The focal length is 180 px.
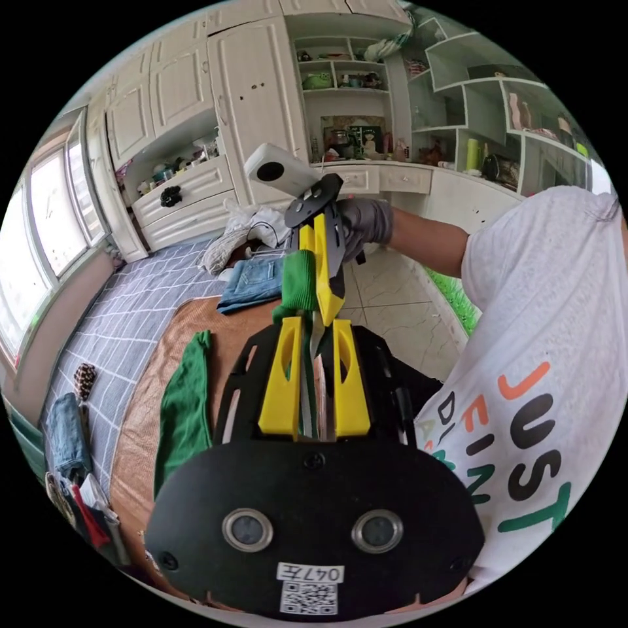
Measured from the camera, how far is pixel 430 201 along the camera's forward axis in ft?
5.74

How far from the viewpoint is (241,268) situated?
1.35m

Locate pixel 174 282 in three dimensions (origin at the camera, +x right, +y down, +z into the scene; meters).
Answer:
(-1.410, -0.370, 1.516)

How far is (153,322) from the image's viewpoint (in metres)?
1.13

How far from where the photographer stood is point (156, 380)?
787 millimetres

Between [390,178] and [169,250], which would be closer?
[390,178]

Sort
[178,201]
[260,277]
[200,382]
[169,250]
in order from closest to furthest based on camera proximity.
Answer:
[200,382]
[260,277]
[178,201]
[169,250]

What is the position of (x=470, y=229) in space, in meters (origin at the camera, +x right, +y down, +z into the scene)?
(1.462, -0.838, 1.238)

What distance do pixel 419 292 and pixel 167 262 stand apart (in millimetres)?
3433

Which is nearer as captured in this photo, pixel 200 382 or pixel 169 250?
pixel 200 382

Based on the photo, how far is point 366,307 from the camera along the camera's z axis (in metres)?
2.21

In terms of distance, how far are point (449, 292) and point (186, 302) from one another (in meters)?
2.69

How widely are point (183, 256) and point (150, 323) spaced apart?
3.850 ft

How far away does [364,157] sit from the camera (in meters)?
1.63

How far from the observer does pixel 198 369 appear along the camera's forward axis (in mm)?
795

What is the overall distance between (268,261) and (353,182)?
128.2cm

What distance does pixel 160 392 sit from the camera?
28.91 inches

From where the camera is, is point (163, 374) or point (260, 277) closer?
point (163, 374)

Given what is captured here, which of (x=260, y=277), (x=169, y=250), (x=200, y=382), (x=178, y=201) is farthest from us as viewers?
(x=169, y=250)

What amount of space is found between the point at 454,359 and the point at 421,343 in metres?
0.43

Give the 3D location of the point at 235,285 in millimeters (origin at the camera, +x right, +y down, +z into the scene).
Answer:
(-568, -238, 1224)

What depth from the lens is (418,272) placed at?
244.8 centimetres

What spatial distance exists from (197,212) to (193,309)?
1513 millimetres
